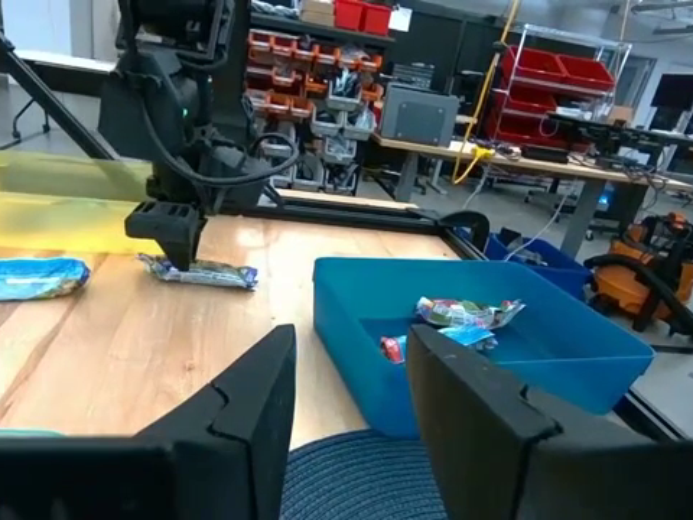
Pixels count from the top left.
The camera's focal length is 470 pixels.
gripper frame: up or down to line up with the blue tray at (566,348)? Down
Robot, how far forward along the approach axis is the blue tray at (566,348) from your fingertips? 30.8 centimetres
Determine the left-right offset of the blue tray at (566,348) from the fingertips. Right 24.6 centimetres
